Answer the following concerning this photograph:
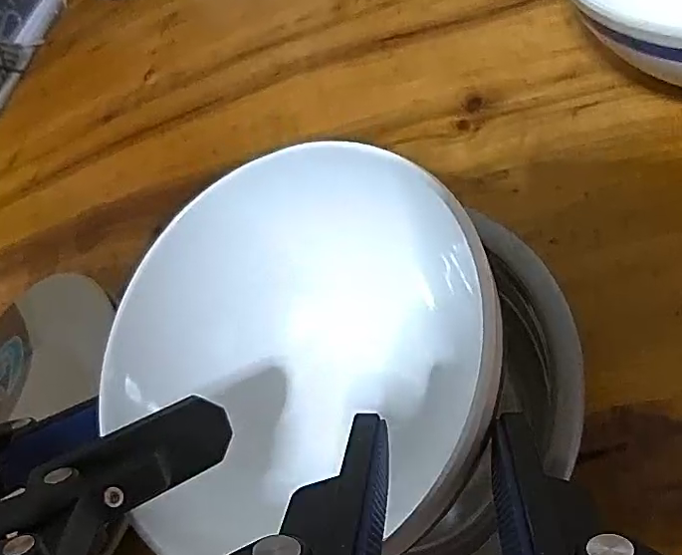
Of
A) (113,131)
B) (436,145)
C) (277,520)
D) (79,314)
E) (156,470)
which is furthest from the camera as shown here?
(113,131)

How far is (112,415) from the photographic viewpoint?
6.39 inches

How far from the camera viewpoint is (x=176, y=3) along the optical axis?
0.459 metres

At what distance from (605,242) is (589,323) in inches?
1.16

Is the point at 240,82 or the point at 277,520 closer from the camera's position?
the point at 277,520

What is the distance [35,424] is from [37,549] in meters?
0.071

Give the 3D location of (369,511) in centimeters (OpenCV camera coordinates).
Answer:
(0.4, 3.6, 9.0)

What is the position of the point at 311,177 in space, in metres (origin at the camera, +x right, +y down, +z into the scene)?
(-0.008, -0.026, 0.162)

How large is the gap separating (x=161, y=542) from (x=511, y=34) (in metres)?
0.244

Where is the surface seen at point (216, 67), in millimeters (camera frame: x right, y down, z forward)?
(-81, -131, 367)

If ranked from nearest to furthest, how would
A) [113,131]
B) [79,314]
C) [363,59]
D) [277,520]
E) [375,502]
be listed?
[375,502]
[277,520]
[79,314]
[363,59]
[113,131]

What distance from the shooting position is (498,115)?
0.237 metres

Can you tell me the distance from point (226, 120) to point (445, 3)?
0.442 ft

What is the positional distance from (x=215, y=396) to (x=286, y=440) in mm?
25

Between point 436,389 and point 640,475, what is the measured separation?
0.066 meters

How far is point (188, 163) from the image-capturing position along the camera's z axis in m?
0.330

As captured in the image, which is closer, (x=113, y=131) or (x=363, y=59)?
(x=363, y=59)

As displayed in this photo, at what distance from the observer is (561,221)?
0.201m

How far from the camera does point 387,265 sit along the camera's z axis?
0.536 ft

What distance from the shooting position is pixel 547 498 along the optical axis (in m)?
0.089

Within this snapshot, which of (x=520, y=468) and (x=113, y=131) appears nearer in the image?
(x=520, y=468)

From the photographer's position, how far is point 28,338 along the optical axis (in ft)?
0.948

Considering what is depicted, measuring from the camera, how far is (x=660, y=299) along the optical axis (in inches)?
6.74
